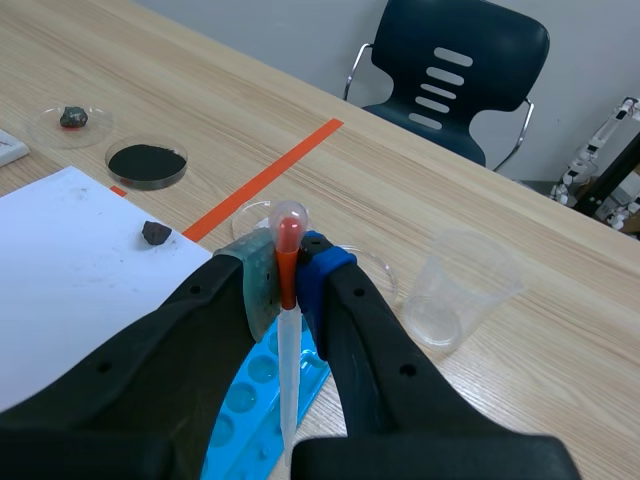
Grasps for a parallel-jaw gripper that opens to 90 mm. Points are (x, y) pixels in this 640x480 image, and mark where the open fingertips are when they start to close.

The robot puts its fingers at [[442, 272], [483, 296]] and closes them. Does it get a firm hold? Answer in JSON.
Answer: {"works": false, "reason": "too_narrow"}

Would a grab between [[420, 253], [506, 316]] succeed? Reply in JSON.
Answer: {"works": true}

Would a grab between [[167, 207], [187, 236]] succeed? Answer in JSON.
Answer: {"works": false, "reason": "misses"}

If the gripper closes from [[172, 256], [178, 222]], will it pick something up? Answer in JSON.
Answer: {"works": false, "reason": "slips"}

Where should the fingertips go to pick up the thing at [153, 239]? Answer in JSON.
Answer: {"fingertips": [[131, 241], [184, 233]]}

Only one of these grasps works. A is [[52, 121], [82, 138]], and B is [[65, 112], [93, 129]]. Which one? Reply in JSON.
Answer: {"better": "B", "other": "slips"}

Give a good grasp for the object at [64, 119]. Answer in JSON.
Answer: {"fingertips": [[48, 124], [98, 117]]}

